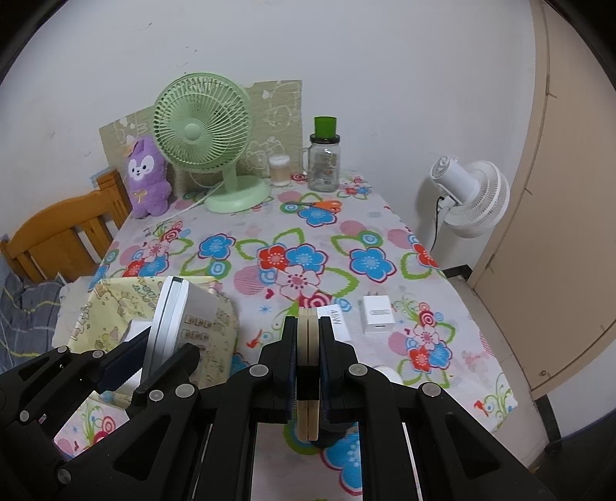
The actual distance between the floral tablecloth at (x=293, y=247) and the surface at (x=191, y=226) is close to 0.25 metres.
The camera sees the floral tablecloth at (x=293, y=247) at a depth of 0.42 metres.
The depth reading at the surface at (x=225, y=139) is 0.37 metres.
